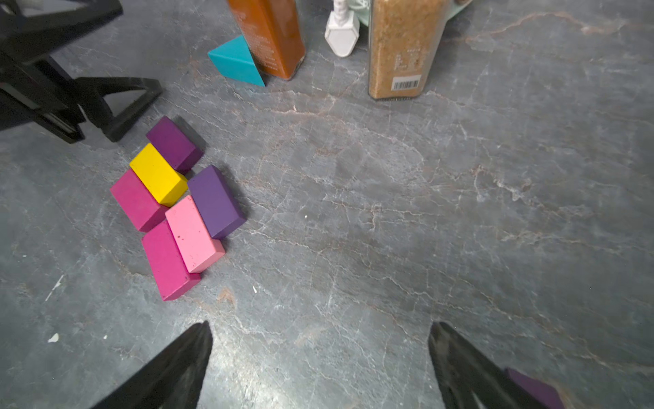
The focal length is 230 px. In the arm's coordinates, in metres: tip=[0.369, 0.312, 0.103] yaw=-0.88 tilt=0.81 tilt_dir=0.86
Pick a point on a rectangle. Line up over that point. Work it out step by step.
Rectangle: at (201, 249)
Going straight down, the gripper lands at: (341, 312)
Offset right in the image ≈ -0.117 m
Offset up in the image ≈ 0.046 m
Image right, in the arm's axes = (cos(yaw), sin(yaw)) = (cos(-0.88), sin(-0.88)) = (0.637, -0.771)
Image up, in the arm's axes = (-sin(yaw), cos(yaw)) = (0.771, 0.637)
Move = offset right · image right + offset up · image up = -0.117 · (0.637, -0.771) + 0.046 · (0.771, 0.637) = (-0.039, 0.120) m
Goal = tip + move = (0.369, 0.312) + (-0.039, 0.120) = (0.330, 0.432) m
Distance to move = √((-0.039)² + 0.120²) = 0.126 m
Lined up already (within 0.02 m)? 0.126 ≥ 0.02, so no
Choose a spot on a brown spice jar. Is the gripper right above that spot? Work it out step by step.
Brown spice jar: at (266, 19)
Going straight down, the gripper lands at: (341, 312)
Offset right in the image ≈ -0.047 m
Offset up in the image ≈ 0.207 m
Image right, in the arm's axes = (cos(yaw), sin(yaw)) = (cos(-0.88), sin(-0.88)) = (0.637, -0.771)
Image up, in the arm's axes = (-sin(yaw), cos(yaw)) = (0.771, 0.637)
Move = offset right · image right + offset up · image up = -0.047 · (0.637, -0.771) + 0.207 · (0.771, 0.637) = (0.130, 0.168) m
Goal = tip + move = (0.369, 0.312) + (0.130, 0.168) = (0.499, 0.480) m
Distance to move = √(0.130² + 0.168²) = 0.212 m
Lined up (within 0.02 m)? 0.212 ≥ 0.02, so no
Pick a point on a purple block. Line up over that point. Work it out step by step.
Purple block: at (219, 209)
Going straight down, the gripper lands at: (341, 312)
Offset right in the image ≈ -0.104 m
Offset up in the image ≈ 0.078 m
Image right, in the arm's axes = (cos(yaw), sin(yaw)) = (cos(-0.88), sin(-0.88)) = (0.637, -0.771)
Image up, in the arm's axes = (-sin(yaw), cos(yaw)) = (0.771, 0.637)
Move = offset right · image right + offset up · image up = -0.104 · (0.637, -0.771) + 0.078 · (0.771, 0.637) = (-0.006, 0.130) m
Goal = tip + move = (0.369, 0.312) + (-0.006, 0.130) = (0.363, 0.442) m
Distance to move = √((-0.006)² + 0.130²) = 0.130 m
Lined up already (within 0.02 m)? 0.130 ≥ 0.02, so no
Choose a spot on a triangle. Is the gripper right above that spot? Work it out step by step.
Triangle: at (230, 57)
Going straight down, the gripper lands at: (341, 312)
Offset right in the image ≈ -0.100 m
Offset up in the image ≈ 0.218 m
Image right, in the arm's axes = (cos(yaw), sin(yaw)) = (cos(-0.88), sin(-0.88)) = (0.637, -0.771)
Image up, in the arm's axes = (-sin(yaw), cos(yaw)) = (0.771, 0.637)
Move = offset right · image right + offset up · image up = -0.100 · (0.637, -0.771) + 0.218 · (0.771, 0.637) = (0.104, 0.216) m
Goal = tip + move = (0.369, 0.312) + (0.104, 0.216) = (0.473, 0.528) m
Distance to move = √(0.104² + 0.216²) = 0.240 m
Lined up (within 0.02 m)? 0.240 ≥ 0.02, so no
